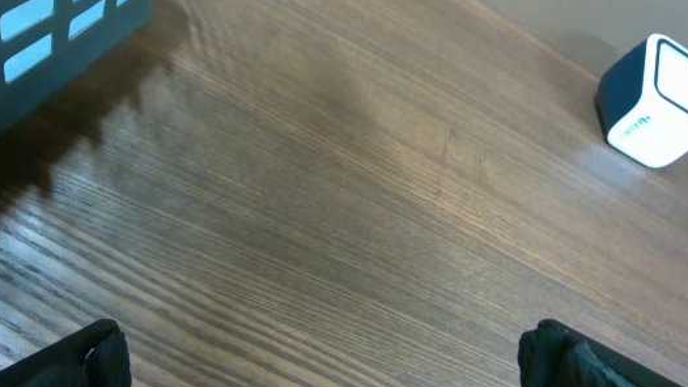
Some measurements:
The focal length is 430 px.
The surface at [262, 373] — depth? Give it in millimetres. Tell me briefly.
Approximately 192 millimeters.
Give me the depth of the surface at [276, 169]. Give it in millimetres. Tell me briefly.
The depth is 258 millimeters.
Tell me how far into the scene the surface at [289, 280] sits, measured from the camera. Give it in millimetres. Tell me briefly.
It's 223 millimeters away.
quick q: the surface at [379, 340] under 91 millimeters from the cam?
no
